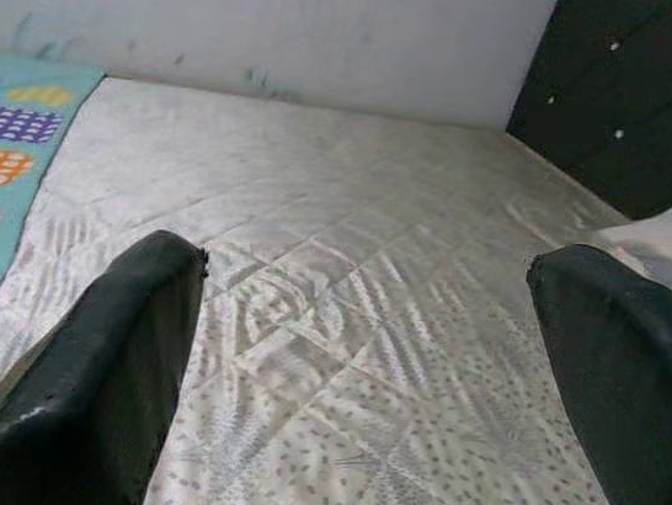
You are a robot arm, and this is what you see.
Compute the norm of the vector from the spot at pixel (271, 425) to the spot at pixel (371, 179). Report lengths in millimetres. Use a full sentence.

A straight line from the spot at pixel (271, 425) to the spot at pixel (371, 179) would be 668 millimetres long.

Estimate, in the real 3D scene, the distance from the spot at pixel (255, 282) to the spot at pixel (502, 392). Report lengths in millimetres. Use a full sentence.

As the crow flies, the spot at pixel (255, 282) to the spot at pixel (502, 392) is 342 millimetres.

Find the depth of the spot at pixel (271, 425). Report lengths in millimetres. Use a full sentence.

Measured from the camera, the spot at pixel (271, 425) is 495 millimetres away.

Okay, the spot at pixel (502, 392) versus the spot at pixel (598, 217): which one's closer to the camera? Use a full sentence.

Between the spot at pixel (598, 217) and the spot at pixel (502, 392), the nearer to the camera turns out to be the spot at pixel (502, 392).

